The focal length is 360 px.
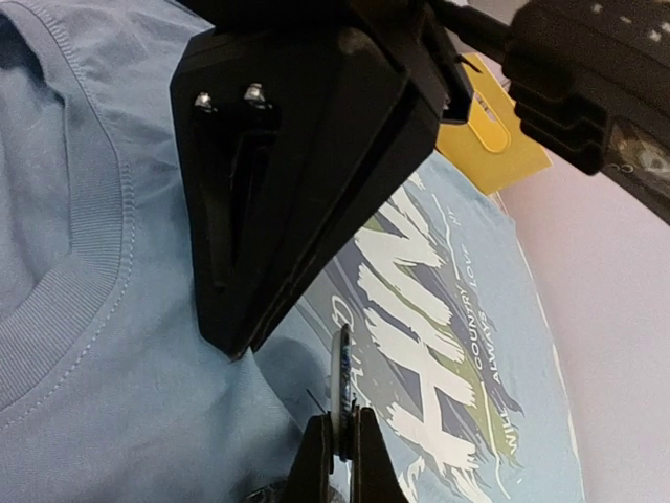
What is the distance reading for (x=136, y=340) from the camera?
0.10 m

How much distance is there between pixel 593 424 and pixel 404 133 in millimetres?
579

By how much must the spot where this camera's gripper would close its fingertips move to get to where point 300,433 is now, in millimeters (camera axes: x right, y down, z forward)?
(-10, 14, 24)

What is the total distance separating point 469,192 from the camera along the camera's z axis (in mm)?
440

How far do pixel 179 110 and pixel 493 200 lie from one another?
0.56 m

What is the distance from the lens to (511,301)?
1.241ft

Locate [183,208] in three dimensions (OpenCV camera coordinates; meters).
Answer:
(-0.057, -0.016, 0.135)

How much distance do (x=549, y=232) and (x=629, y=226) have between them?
0.15 metres

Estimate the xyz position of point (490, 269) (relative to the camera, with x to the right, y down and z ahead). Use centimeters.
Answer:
(18.0, 2.3, 37.0)

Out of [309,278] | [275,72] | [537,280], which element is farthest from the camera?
[537,280]

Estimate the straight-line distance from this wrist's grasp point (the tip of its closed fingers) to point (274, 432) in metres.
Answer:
0.03

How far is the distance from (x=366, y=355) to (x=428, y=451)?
0.07m

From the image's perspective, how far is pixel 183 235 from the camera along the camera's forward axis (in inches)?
5.15

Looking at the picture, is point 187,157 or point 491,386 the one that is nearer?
point 187,157

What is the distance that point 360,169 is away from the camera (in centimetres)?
8.0

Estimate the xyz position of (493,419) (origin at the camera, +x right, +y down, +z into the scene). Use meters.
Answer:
(0.127, 0.130, 0.234)

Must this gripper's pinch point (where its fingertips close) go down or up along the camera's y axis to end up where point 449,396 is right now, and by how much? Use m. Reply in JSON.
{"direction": "down", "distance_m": 0.042}

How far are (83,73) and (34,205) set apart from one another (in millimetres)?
74

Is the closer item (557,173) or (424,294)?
(424,294)

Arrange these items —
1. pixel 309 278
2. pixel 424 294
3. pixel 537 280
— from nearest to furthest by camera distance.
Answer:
1. pixel 309 278
2. pixel 424 294
3. pixel 537 280

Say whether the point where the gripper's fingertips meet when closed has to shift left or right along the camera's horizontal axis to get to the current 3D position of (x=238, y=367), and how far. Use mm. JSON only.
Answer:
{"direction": "left", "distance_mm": 32}

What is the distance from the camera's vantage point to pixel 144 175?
0.13 metres

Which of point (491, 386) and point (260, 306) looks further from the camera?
point (491, 386)

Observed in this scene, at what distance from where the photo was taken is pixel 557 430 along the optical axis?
33.3 cm

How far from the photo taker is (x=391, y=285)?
0.22 m

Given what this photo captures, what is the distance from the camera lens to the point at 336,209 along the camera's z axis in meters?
0.08

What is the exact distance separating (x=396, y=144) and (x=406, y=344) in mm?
149
